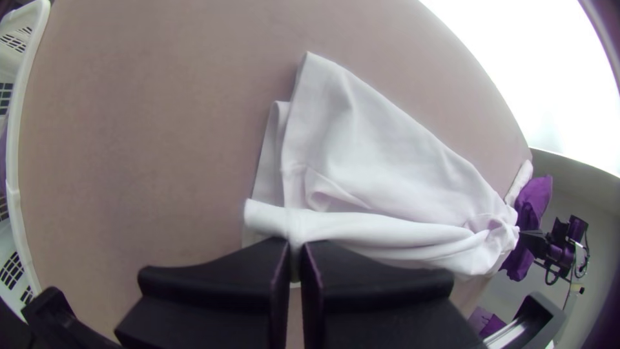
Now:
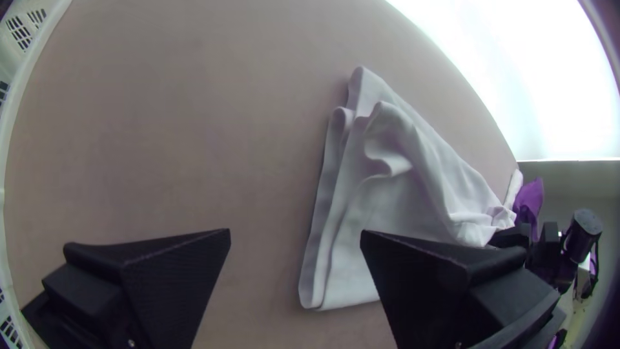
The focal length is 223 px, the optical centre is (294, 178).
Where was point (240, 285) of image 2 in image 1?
[192, 255]
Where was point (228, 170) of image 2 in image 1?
[176, 165]
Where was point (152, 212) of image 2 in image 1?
[124, 199]
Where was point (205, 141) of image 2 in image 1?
[156, 143]
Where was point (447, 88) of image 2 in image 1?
[441, 66]
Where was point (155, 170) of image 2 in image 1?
[123, 168]
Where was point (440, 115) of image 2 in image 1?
[424, 97]
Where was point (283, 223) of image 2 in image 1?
[223, 208]
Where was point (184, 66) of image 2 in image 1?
[136, 79]
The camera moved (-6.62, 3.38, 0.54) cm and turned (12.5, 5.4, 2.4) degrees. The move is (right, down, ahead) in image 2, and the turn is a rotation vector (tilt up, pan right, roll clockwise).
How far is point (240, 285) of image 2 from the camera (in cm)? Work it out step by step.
In image 1: (192, 255)
Lens distortion: too large to triangulate
Estimated depth ≈ 14.7 cm
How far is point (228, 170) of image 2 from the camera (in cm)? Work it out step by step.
In image 1: (176, 165)
Lens distortion: too large to triangulate
Estimated depth ≈ 14.5 cm
